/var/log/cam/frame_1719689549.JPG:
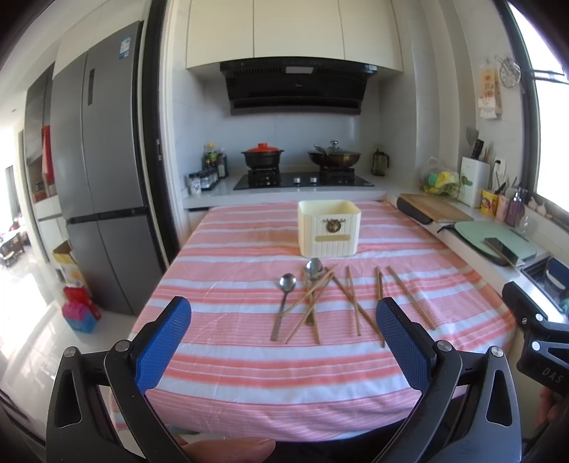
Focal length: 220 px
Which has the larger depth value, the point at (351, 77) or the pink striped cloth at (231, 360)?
The point at (351, 77)
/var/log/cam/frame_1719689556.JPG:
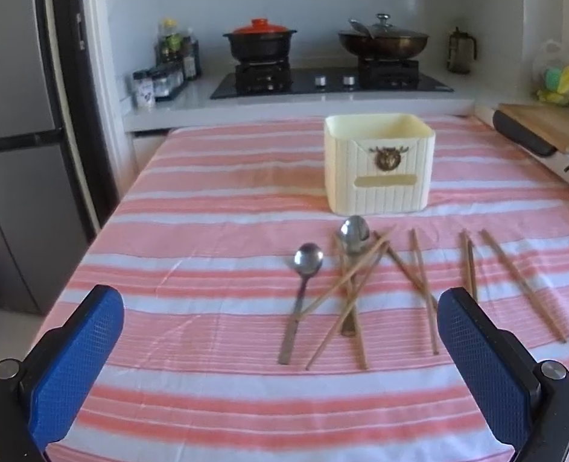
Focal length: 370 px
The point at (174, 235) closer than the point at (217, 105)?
Yes
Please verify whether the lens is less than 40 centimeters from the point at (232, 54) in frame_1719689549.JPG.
No
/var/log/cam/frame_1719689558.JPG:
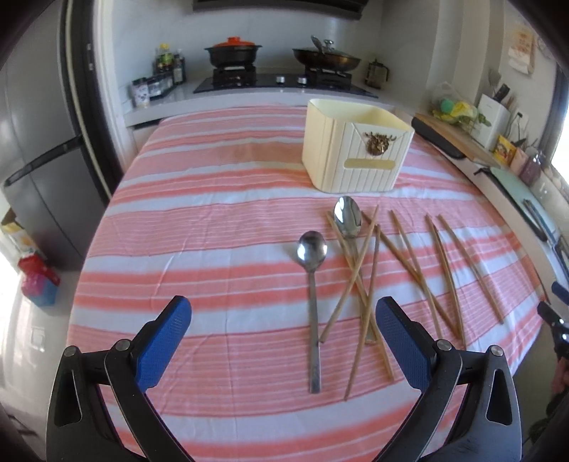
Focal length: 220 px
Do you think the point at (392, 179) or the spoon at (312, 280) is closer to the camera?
The spoon at (312, 280)
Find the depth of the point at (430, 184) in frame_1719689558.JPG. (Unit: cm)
Approx. 40.0 centimeters
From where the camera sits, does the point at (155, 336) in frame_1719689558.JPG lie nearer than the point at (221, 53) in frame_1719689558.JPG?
Yes
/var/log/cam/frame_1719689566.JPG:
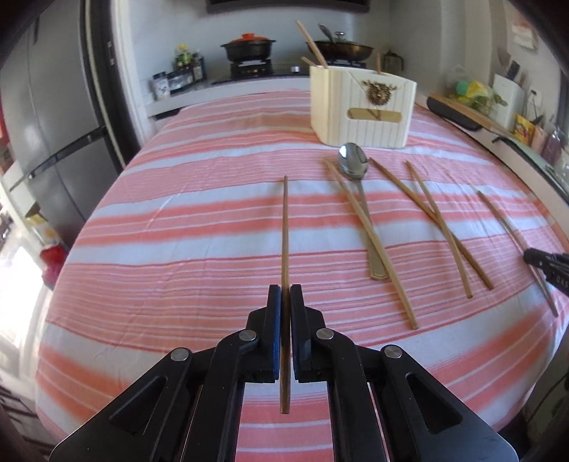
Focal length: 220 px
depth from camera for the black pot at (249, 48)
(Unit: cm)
Approx. 66.9 centimeters
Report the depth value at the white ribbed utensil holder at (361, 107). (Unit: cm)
Approx. 26.7 centimeters
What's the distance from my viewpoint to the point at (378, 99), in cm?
Approx. 25.5 centimeters
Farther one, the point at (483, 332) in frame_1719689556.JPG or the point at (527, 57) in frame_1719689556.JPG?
The point at (527, 57) in frame_1719689556.JPG
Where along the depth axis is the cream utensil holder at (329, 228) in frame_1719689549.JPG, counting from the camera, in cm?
Approx. 55.1 centimeters
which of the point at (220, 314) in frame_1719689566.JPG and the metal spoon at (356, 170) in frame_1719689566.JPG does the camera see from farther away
The metal spoon at (356, 170) in frame_1719689566.JPG
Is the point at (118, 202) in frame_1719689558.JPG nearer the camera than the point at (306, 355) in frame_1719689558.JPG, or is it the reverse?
The point at (306, 355) in frame_1719689558.JPG
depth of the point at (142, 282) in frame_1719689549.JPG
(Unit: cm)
Approx. 112.6 centimeters
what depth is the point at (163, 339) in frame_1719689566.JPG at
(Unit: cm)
Approx. 12.8 centimeters
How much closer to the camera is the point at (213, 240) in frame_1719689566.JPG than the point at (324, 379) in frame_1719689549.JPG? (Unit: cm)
7.9 centimeters
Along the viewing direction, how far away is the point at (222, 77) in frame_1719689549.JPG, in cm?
Approx. 115.5 centimeters
